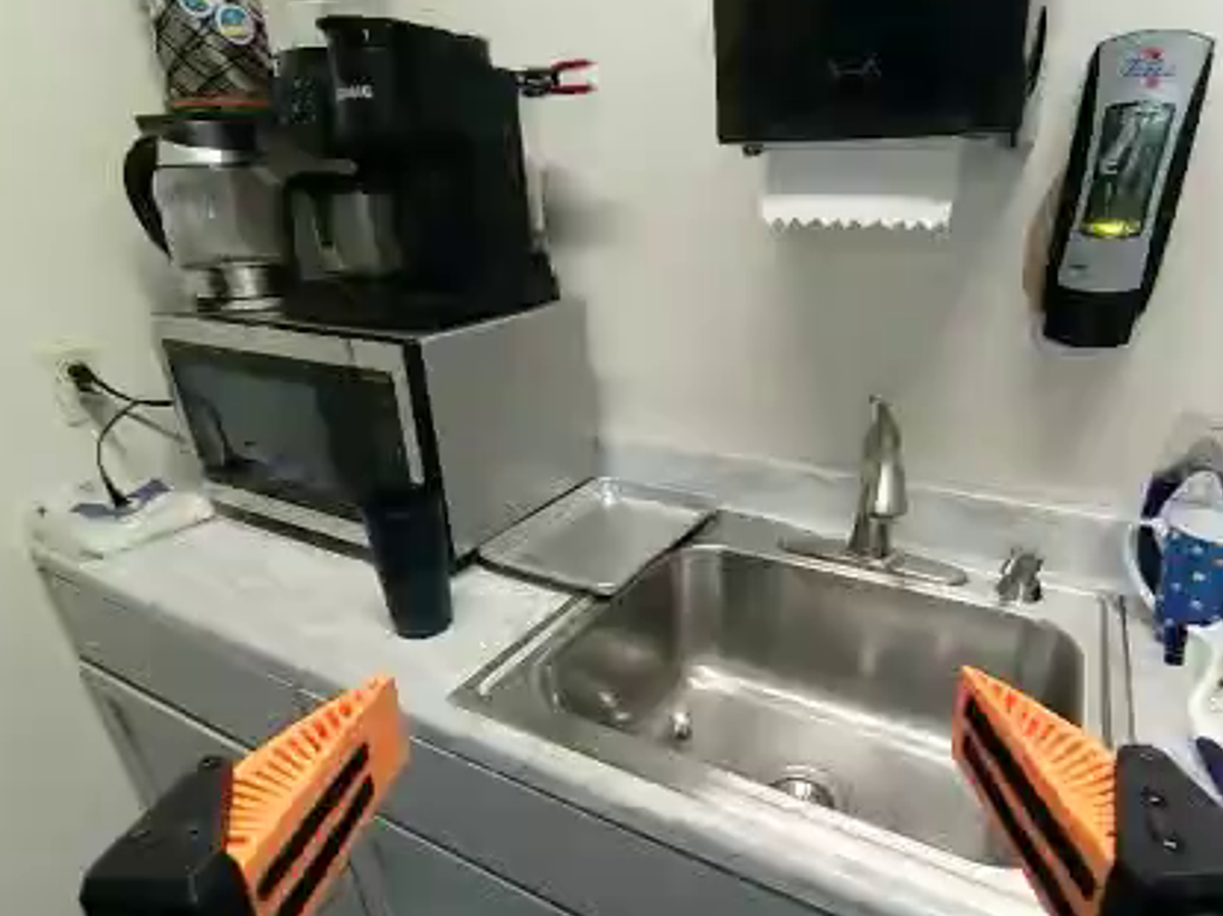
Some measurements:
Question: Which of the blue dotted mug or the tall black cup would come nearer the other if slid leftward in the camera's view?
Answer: The blue dotted mug.

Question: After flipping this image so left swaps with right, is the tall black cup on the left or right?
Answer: Right.

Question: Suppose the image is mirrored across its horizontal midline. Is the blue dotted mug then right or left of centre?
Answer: Right.

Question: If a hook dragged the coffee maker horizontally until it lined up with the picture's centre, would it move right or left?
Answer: Right.

